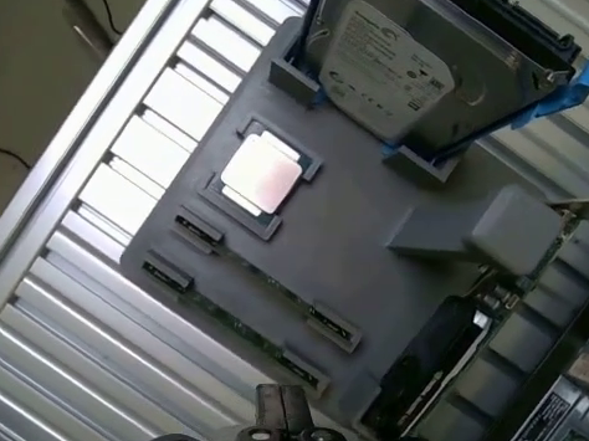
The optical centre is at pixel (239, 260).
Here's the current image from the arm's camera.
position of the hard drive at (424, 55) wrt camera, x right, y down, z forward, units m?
(0.080, -0.089, 0.210)
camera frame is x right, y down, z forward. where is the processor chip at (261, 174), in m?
(0.014, -0.055, 0.313)
